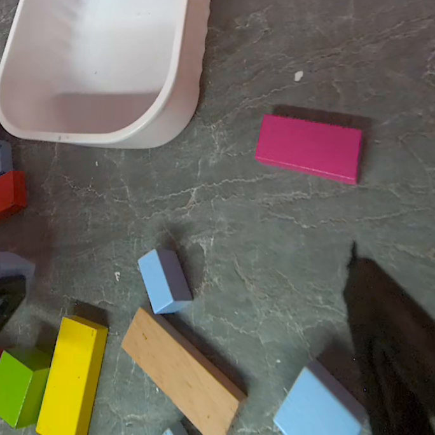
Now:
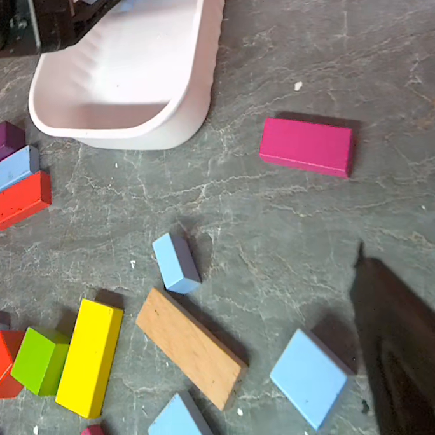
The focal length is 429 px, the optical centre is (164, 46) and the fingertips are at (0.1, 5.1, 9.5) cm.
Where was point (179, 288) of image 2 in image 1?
[168, 309]
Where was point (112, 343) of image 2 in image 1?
[97, 366]
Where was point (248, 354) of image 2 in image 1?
[246, 383]
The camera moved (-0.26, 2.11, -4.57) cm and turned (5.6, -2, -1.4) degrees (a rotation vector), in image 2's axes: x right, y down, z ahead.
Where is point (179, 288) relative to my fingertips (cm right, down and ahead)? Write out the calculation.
In image 1: (168, 309)
Lens distortion: small
Without the rotation = (168, 309) rotated by (-5.6, 2, 1.4) degrees = (176, 371)
Parallax in y = 371 - 288 = 83 px
Pixels from centre = 371 - 46 = 325 px
Depth = (focal length * move down - pixels from centre * move ahead) / parallax = (429 * 2.11 - 325 * (-4.57)) / 83 = (905.19 - (-1485.25)) / 83 = 2390.44 / 83 = 28.8 cm
Right of the camera: about 1.0 cm
Down from the camera: about 15.1 cm
From the fingertips = (right, down, depth) - fingertips = (1.0, 15.1, 28.8) - (0.1, 5.1, 9.5) = (0.9, 10.0, 19.3) cm
If I closed now, would that point be between the fingertips? no
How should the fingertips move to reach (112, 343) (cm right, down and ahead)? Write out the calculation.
In image 1: (97, 366)
Lens distortion: small
Without the rotation = (97, 366) rotated by (-5.6, 2, 1.4) degrees = (98, 433)
Parallax in y = 433 - 343 = 90 px
Pixels from centre = 433 - 46 = 387 px
Depth = (focal length * move down - pixels from centre * move ahead) / parallax = (429 * 2.11 - 387 * (-4.57)) / 90 = (905.19 - (-1768.59)) / 90 = 2673.78 / 90 = 29.7 cm
Right of the camera: about -3.6 cm
Down from the camera: about 19.2 cm
From the fingertips = (right, down, depth) - fingertips = (-3.6, 19.2, 29.7) - (0.1, 5.1, 9.5) = (-3.7, 14.1, 20.2) cm
If I closed now, would that point be between the fingertips? no
